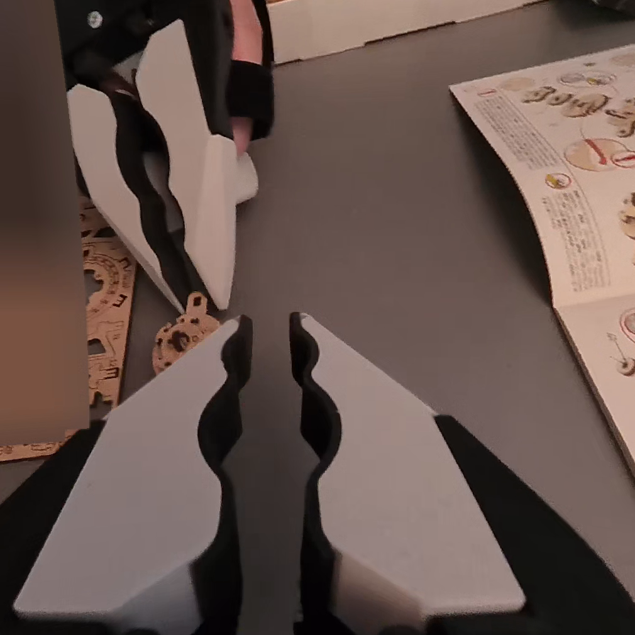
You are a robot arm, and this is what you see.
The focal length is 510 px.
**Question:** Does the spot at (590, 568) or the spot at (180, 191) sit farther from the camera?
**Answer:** Looks like the spot at (180, 191).

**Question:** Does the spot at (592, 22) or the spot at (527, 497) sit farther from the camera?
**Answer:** Looks like the spot at (592, 22).

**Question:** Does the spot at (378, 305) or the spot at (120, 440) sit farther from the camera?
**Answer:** Looks like the spot at (378, 305).

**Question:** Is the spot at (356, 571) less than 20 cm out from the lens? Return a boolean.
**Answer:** true

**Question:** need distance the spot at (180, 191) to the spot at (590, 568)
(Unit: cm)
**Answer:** approx 17.1 cm

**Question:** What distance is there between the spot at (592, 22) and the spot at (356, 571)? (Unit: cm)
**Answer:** ~33.2 cm

